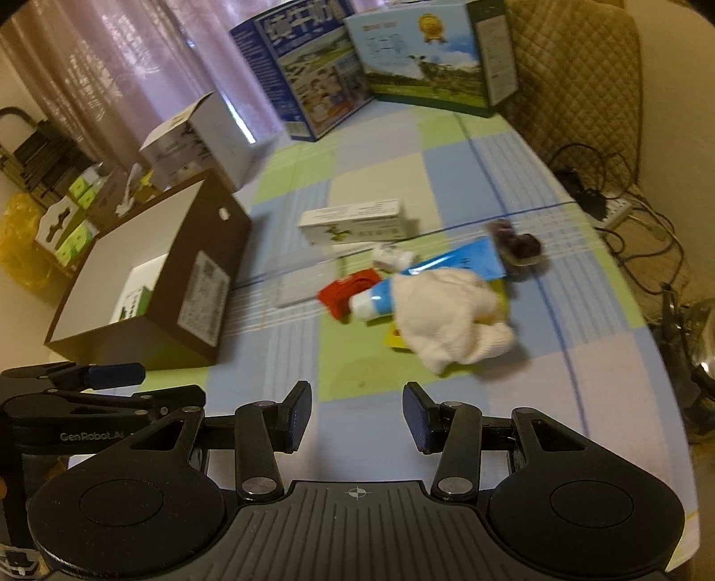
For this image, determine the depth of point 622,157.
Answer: about 590 mm
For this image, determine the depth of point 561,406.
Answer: about 218 mm
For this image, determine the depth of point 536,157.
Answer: about 371 mm
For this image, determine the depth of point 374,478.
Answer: about 240 mm
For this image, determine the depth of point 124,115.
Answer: about 1232 mm
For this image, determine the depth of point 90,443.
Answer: about 107 mm
